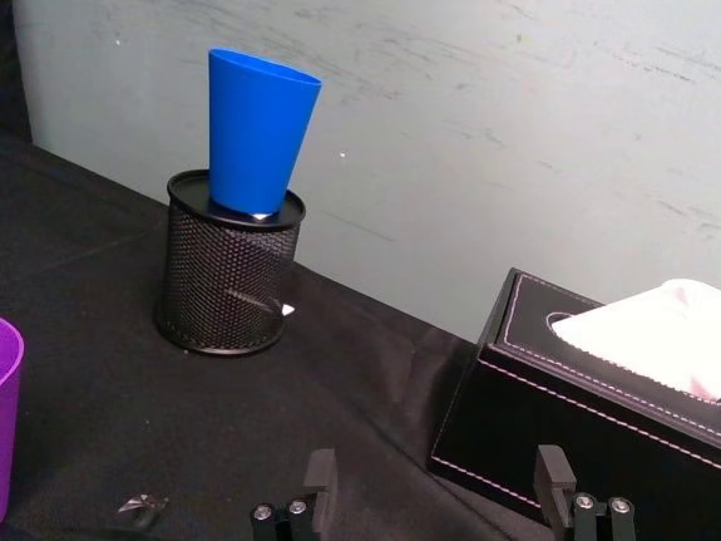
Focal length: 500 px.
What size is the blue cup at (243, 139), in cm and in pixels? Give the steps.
Physical size: about 9.6 cm
Opposite edges: (224, 206), (267, 61)
Size in the image = sqrt((267 - 224)^2 + (206 - 61)^2) = 151 px
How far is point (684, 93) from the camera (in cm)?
54.5
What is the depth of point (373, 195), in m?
0.715
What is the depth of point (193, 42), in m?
0.722
